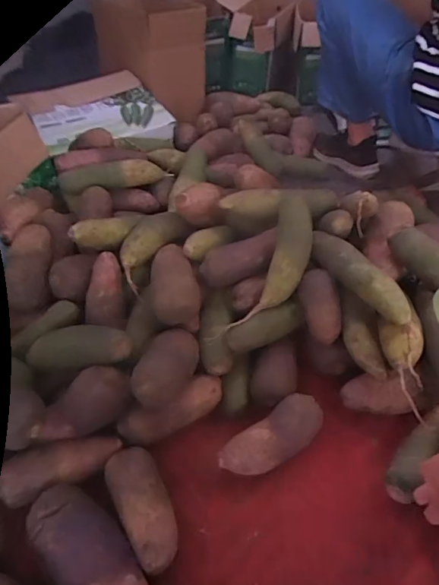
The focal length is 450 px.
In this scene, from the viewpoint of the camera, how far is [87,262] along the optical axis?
75.7 centimetres

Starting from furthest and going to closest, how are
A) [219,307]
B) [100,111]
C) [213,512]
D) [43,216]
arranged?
[100,111], [43,216], [219,307], [213,512]

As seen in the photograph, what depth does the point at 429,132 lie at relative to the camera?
88.5 cm

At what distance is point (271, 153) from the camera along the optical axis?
1.264m

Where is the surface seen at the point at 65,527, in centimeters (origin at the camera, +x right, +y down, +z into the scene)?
(-17.5, 26.8, 51.6)

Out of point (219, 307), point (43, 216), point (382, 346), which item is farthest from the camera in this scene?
point (43, 216)

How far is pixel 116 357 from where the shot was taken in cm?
62.8

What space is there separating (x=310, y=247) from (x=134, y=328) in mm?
315

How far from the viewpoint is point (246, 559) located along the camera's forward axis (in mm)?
558

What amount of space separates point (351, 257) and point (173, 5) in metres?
0.952

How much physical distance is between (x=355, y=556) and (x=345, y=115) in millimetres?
1128

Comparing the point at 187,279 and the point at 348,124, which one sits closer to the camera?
the point at 187,279

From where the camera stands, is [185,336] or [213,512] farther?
[185,336]

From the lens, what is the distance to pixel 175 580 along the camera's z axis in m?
0.547

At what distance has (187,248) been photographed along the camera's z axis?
756mm

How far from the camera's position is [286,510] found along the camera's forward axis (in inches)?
23.43

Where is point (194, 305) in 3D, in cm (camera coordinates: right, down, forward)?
(-3.8, 2.0, 69.6)

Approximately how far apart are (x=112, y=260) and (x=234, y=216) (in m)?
0.228

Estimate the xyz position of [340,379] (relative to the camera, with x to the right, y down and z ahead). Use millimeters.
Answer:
(200, 144, 748)

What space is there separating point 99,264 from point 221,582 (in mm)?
478

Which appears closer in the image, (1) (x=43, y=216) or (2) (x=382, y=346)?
(2) (x=382, y=346)

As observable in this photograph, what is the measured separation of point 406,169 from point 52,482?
112.8 cm

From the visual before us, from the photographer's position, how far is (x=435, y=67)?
33.53 inches
